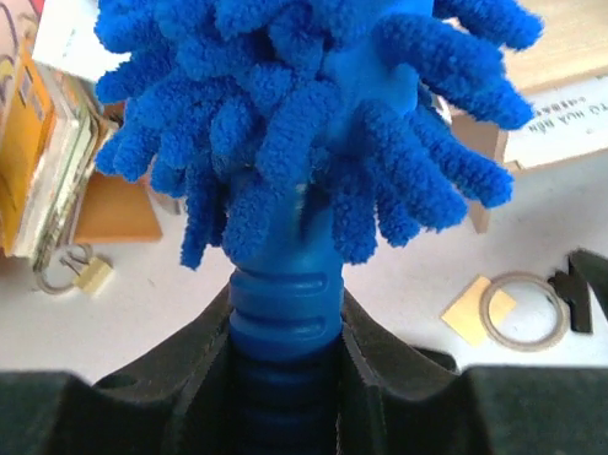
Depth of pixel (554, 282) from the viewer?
22.2 inches
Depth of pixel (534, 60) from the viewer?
17.1 inches
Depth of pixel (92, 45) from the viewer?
10.2 inches
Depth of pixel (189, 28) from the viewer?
3.3 inches
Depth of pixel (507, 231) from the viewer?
24.7 inches
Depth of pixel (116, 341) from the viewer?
25.8 inches
